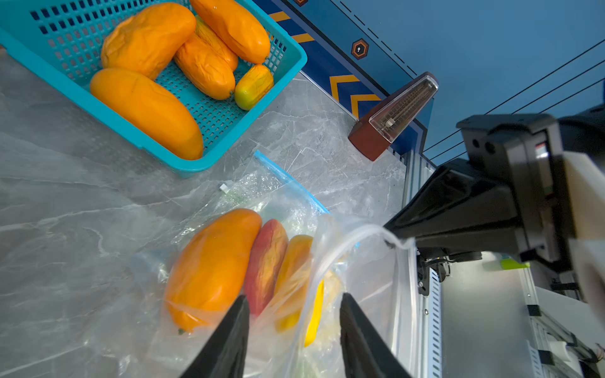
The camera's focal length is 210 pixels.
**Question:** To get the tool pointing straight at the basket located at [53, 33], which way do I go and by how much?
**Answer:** Centering the claw on the basket means moving it 11.6 inches to the left and 5.0 inches up.

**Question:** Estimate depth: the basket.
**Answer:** Seen from the camera, the basket lies at a depth of 10.1 inches.

